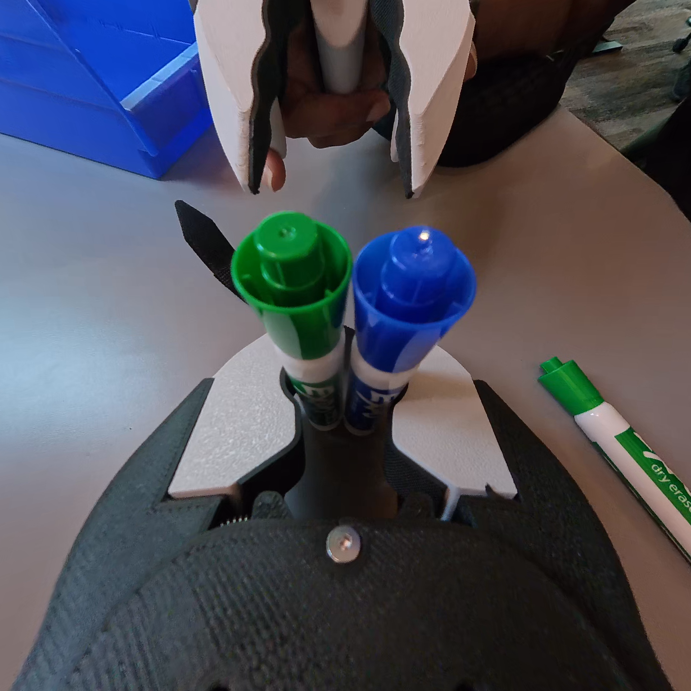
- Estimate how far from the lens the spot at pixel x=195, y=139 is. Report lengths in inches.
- 9.3 in
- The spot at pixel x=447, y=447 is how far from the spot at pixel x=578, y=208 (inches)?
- 9.6 in
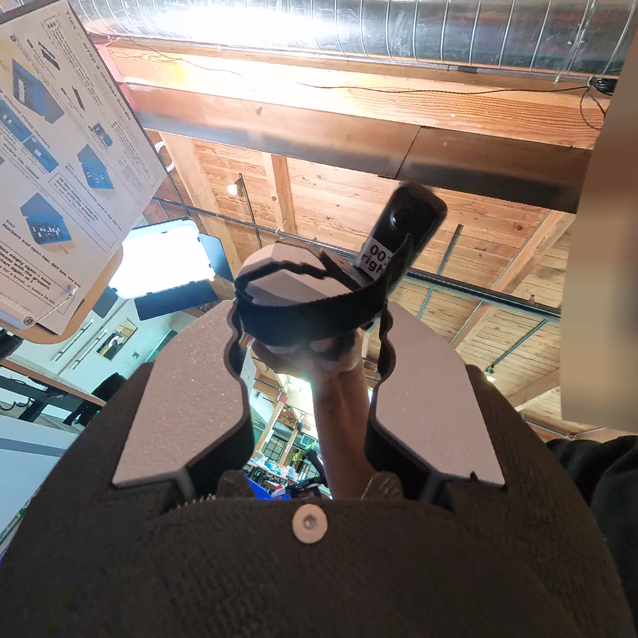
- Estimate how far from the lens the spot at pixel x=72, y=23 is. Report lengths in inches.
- 18.1 in
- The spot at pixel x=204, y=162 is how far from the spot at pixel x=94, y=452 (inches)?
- 164.0 in
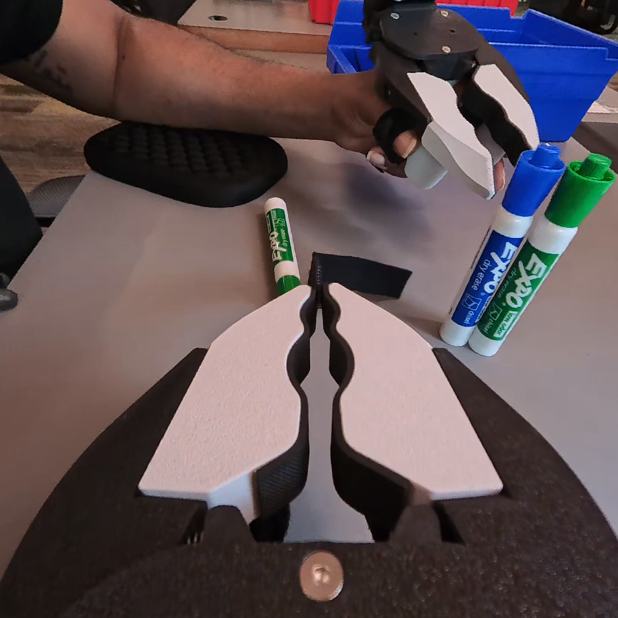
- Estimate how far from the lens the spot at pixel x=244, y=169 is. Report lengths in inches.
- 13.3 in
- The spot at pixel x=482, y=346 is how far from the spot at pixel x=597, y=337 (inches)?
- 3.5 in
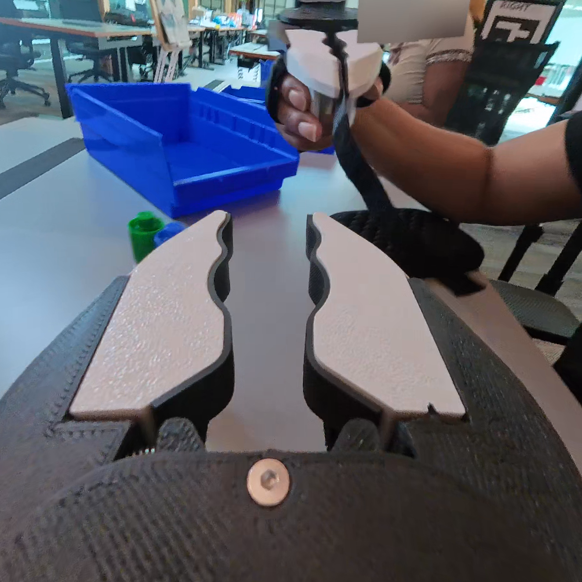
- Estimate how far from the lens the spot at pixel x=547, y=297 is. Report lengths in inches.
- 21.3 in
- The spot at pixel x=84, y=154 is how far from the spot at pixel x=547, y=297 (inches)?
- 28.9 in
